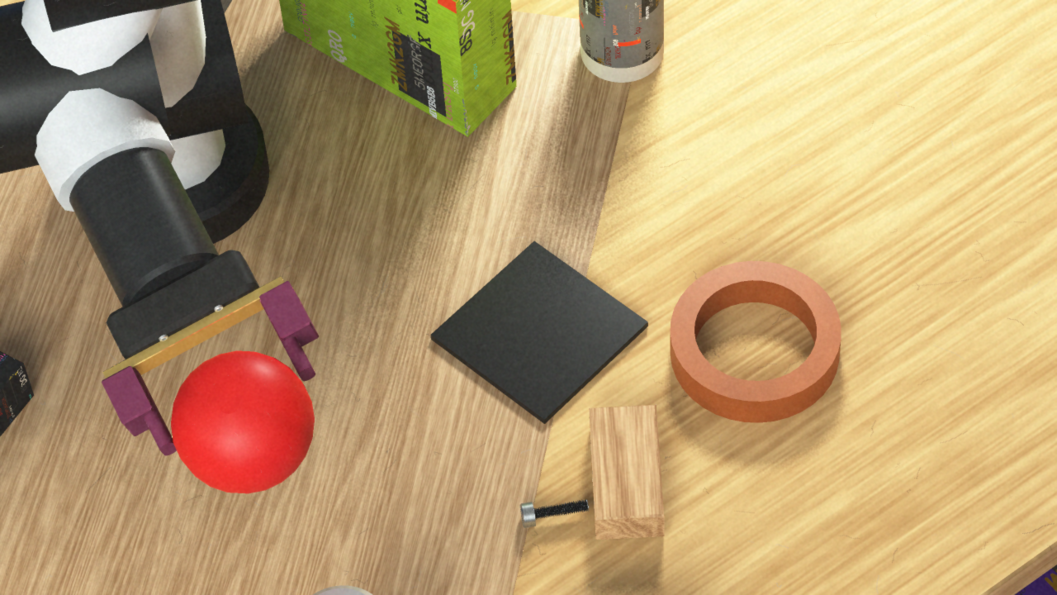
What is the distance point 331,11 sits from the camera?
77.17 inches

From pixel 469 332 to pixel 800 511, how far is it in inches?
9.52

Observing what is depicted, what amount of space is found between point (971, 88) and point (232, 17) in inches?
19.91

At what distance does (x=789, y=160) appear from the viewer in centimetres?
194.0

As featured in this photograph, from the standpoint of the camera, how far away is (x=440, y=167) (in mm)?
1948

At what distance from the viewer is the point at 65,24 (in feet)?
5.245

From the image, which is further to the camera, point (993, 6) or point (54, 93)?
point (993, 6)

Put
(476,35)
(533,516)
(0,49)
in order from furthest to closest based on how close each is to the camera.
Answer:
(476,35)
(533,516)
(0,49)

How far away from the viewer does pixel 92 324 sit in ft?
6.188

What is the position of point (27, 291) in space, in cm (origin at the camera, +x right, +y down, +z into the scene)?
(-32.3, -0.4, 190.3)

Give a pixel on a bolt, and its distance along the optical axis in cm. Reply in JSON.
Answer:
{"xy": [549, 511], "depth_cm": 178.0}

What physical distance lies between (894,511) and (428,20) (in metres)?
0.432

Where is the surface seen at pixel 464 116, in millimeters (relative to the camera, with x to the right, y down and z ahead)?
(-42, -119, 1945)

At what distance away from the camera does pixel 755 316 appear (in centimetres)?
186.9

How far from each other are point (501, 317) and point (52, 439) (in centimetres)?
29.1

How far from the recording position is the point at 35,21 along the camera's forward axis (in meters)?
1.627

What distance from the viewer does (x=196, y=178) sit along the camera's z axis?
189.9 cm

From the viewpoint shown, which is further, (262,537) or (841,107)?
(841,107)
